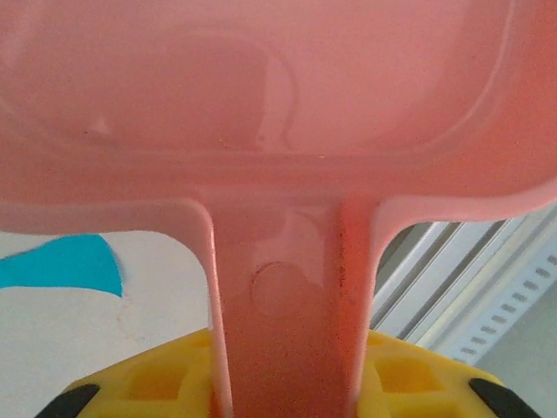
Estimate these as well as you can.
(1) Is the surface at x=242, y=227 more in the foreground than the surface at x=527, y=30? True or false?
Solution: true
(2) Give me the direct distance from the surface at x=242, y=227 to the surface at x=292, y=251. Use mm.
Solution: approx. 9 millimetres
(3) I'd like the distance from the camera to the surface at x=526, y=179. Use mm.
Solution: approx. 68 millimetres
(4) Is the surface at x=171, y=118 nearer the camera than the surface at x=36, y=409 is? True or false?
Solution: true
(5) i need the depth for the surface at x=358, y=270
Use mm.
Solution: approx. 61 millimetres
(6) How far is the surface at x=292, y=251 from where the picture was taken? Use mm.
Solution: approx. 62 millimetres
